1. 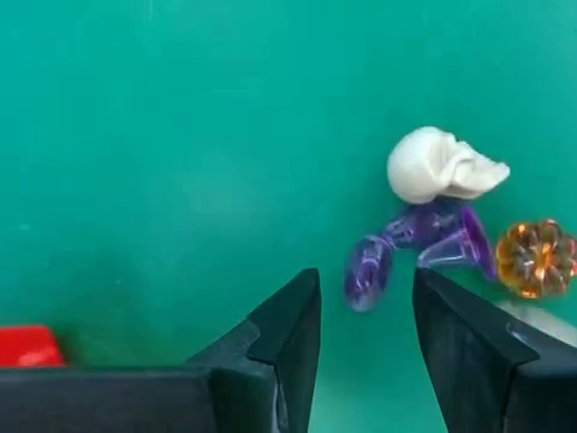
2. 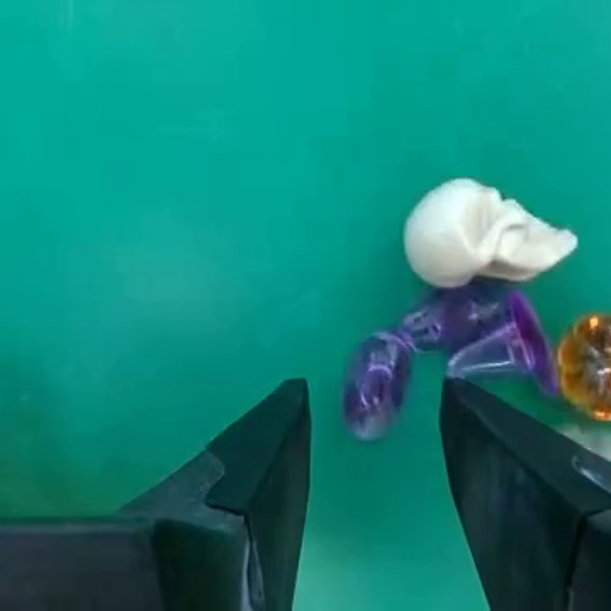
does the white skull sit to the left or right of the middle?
right
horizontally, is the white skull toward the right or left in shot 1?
right
